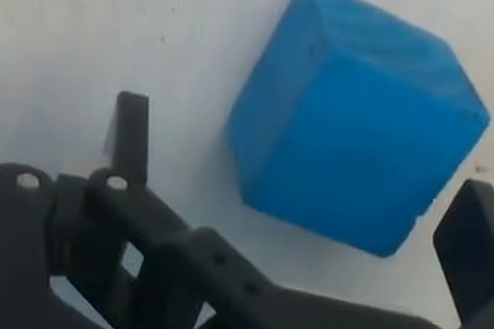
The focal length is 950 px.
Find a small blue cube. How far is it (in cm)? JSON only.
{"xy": [358, 113], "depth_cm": 24.2}
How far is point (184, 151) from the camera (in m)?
0.30
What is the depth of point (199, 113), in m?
0.30
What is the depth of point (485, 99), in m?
0.30
